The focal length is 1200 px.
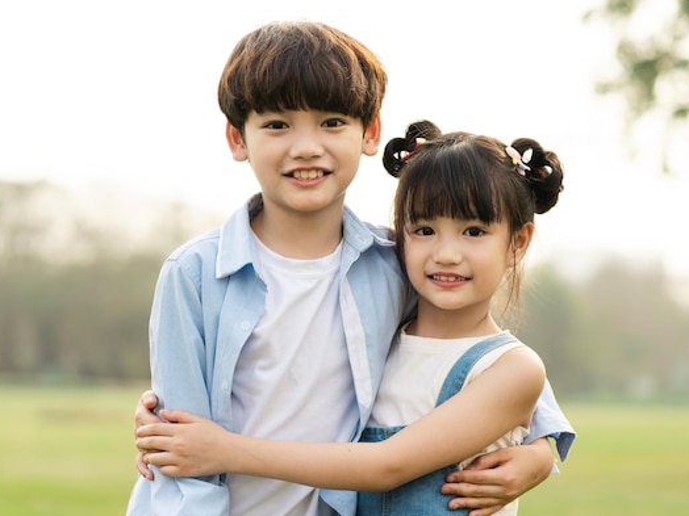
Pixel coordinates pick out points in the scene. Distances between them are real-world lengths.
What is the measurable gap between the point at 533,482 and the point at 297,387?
23.8 inches

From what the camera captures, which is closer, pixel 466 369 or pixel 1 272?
pixel 466 369

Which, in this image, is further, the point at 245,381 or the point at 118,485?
the point at 118,485

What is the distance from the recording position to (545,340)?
28.5 meters

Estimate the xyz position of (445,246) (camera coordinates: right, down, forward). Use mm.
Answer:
(234, -28, 2779)

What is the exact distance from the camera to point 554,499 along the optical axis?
1345 centimetres

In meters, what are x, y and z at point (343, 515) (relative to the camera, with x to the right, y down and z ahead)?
(0.00, 0.60, 2.79)

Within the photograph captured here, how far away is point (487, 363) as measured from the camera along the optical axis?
275 cm

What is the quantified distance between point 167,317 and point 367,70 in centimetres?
77

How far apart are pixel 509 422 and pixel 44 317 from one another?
88.8 feet

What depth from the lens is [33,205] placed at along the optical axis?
95.6ft

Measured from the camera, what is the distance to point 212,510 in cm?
267

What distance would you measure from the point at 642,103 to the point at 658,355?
1683cm

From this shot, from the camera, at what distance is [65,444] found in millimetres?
19552

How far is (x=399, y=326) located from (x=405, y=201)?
1.07ft

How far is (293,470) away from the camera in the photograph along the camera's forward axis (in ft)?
8.68

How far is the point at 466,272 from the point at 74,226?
86.6 feet

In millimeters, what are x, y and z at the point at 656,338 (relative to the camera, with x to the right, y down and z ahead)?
(7733, 1986, 29503)

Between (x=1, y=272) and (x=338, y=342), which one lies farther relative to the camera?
(x=1, y=272)

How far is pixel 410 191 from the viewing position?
2.86 meters

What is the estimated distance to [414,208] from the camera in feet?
9.30

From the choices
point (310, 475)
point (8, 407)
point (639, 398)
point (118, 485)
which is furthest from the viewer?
point (639, 398)

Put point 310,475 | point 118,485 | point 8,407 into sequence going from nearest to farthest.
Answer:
1. point 310,475
2. point 118,485
3. point 8,407
